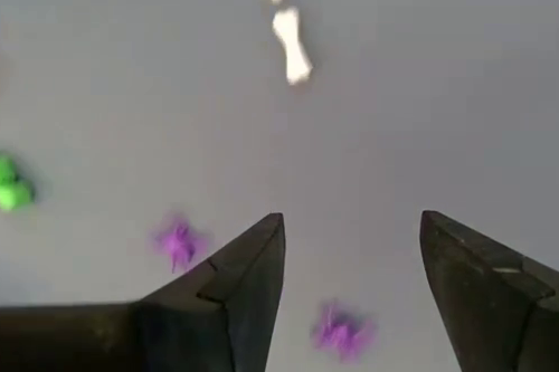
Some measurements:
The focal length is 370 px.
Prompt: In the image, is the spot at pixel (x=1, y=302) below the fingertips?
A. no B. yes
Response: B

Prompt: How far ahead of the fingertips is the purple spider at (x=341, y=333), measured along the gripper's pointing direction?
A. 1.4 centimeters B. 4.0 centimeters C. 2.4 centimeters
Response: B

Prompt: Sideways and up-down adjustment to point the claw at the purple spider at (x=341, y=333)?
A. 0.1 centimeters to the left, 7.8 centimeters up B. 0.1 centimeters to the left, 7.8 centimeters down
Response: B

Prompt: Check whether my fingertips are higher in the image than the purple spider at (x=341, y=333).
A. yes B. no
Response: A

